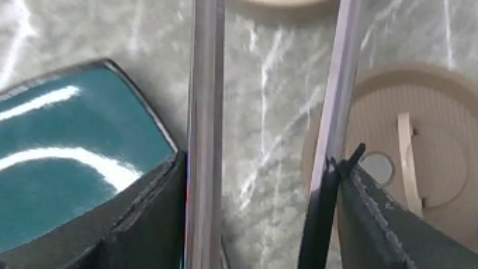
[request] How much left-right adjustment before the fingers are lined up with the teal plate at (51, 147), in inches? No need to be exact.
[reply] 5 inches left
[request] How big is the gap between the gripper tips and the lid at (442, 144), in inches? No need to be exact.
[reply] approx. 7 inches
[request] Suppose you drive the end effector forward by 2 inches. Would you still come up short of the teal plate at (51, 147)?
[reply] yes
